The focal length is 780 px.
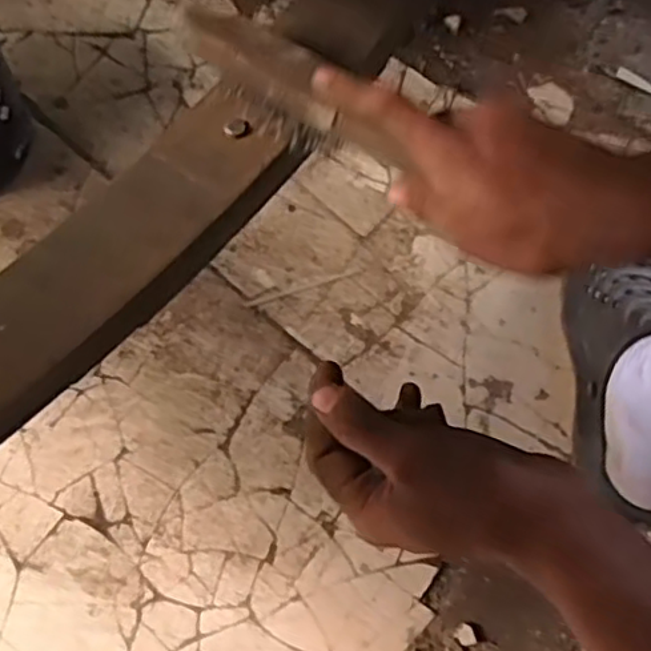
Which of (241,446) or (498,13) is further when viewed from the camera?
(498,13)

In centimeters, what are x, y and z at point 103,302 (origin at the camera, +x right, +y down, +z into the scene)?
(-12.0, -1.2, 41.5)

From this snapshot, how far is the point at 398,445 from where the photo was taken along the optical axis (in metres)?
0.35

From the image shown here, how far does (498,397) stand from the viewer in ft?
2.25

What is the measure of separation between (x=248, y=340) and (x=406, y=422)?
0.36 metres

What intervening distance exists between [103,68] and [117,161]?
0.339ft

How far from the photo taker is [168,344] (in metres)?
0.69

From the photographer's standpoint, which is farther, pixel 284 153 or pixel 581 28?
pixel 581 28

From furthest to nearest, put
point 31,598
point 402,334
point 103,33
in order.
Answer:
point 103,33, point 402,334, point 31,598

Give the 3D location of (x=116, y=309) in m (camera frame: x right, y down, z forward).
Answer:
(-0.113, -0.008, 0.418)

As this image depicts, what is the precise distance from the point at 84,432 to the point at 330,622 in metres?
0.26

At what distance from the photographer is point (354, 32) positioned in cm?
51.1

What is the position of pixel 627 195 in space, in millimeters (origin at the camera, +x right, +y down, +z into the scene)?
(140, -60, 382)

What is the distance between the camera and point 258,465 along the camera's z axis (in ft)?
2.15

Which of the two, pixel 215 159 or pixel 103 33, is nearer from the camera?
pixel 215 159

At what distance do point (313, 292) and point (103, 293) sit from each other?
318mm

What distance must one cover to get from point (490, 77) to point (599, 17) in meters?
0.14

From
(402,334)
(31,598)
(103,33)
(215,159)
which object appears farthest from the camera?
(103,33)

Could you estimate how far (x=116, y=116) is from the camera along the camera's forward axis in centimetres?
76.6

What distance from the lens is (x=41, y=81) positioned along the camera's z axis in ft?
2.54

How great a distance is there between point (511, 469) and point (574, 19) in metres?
0.67

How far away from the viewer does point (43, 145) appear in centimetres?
74.6

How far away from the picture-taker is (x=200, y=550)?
62.6 cm
